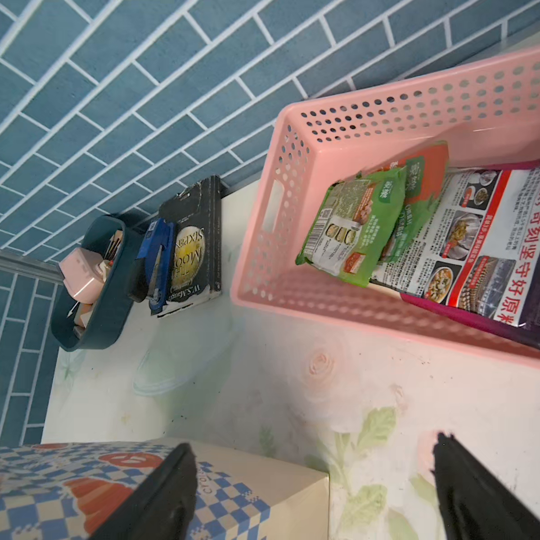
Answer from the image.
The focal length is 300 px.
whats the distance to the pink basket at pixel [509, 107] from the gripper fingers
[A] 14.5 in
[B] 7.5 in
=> [A] 14.5 in
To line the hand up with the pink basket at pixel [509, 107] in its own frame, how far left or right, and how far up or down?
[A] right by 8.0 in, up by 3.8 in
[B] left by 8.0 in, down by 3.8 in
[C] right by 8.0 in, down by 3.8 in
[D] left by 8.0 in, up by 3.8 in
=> [A] right by 8.0 in, up by 3.8 in
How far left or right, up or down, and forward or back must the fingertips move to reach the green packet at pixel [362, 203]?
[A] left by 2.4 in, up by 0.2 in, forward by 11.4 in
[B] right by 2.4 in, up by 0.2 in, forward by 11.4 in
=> [B] right by 2.4 in, up by 0.2 in, forward by 11.4 in
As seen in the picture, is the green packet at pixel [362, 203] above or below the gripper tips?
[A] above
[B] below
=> [A] above
